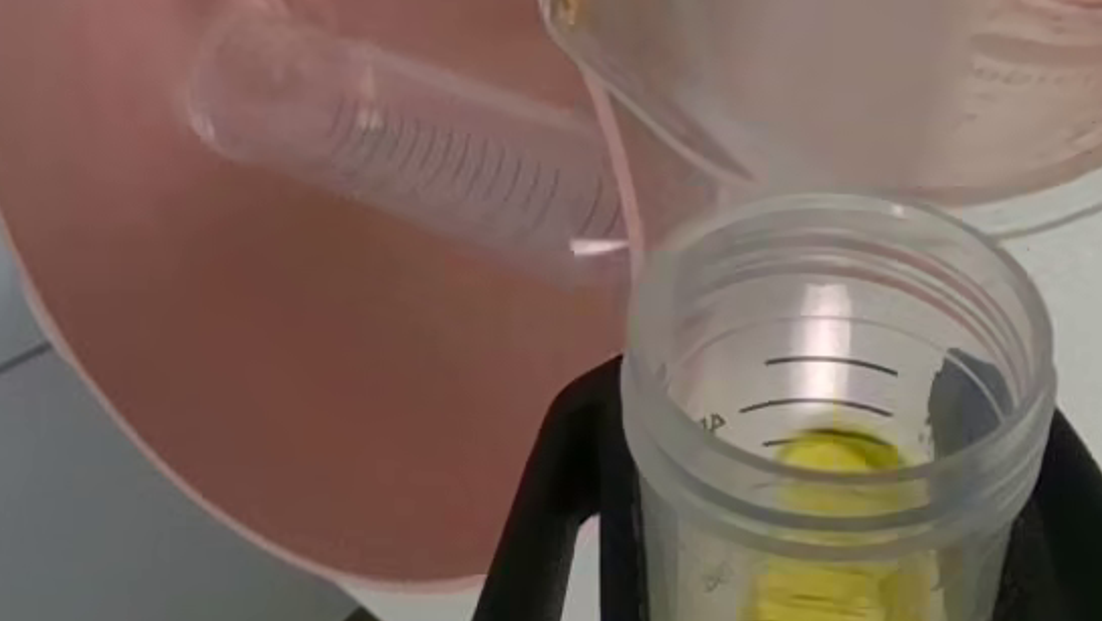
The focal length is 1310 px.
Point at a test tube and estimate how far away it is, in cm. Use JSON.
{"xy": [474, 160], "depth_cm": 23.9}
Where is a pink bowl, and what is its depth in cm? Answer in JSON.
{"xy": [322, 357], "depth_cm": 28.5}
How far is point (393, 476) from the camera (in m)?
0.268
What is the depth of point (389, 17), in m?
0.263
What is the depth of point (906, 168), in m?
0.245
